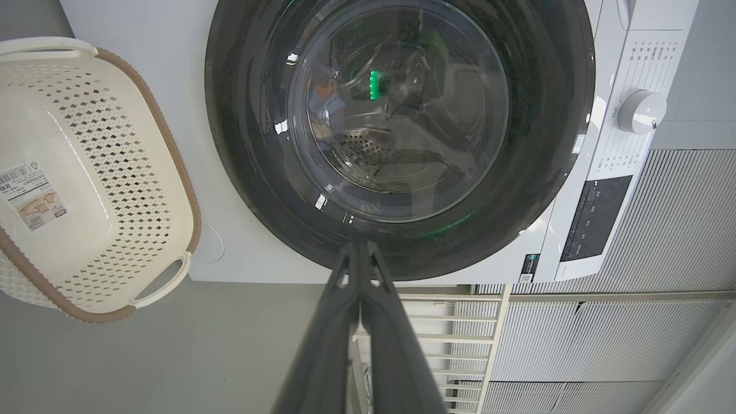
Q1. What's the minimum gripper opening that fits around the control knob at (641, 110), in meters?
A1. About 0.053 m

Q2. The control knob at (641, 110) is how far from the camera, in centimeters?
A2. About 32.8 cm

